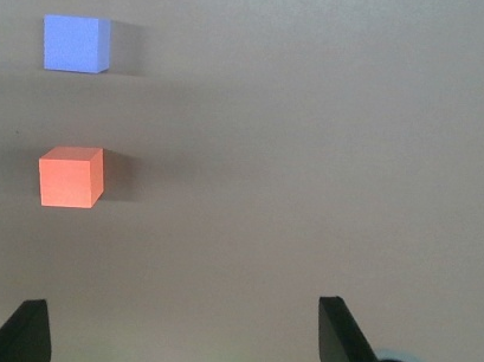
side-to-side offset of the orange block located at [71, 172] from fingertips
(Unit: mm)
left: 155 millimetres
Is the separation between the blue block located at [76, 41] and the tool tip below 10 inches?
no
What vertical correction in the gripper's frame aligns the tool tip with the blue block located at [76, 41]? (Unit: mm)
up: 126 millimetres
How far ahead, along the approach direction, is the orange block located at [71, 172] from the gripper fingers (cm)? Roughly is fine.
38 centimetres
